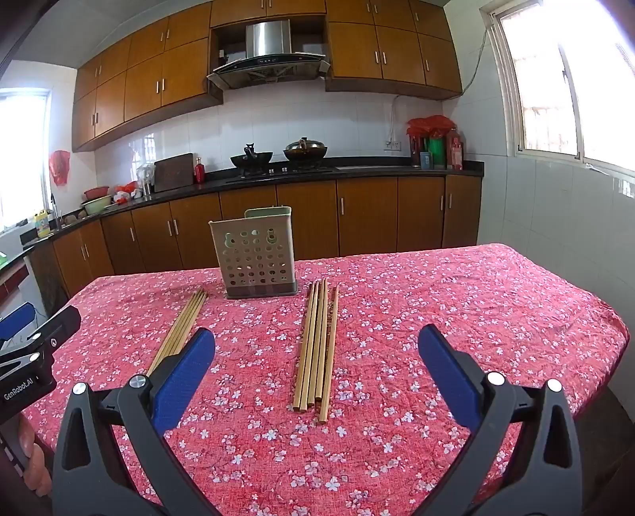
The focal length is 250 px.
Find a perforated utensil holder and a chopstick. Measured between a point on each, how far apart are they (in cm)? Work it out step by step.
Perforated utensil holder: pixel (254, 246), depth: about 38.2 cm
Chopstick: pixel (333, 316), depth: about 35.1 cm
Offset across the image: about 16.2 cm
Depth offset = 38.2 - 35.1 = 3.1 cm
Distance = sqrt(offset across the image^2 + depth offset^2) = sqrt(16.2^2 + 3.1^2) = 16.5 cm
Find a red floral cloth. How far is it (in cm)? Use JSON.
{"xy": [258, 457], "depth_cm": 15.6}
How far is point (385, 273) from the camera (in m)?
0.473
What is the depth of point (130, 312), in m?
0.365
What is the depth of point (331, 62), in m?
1.344
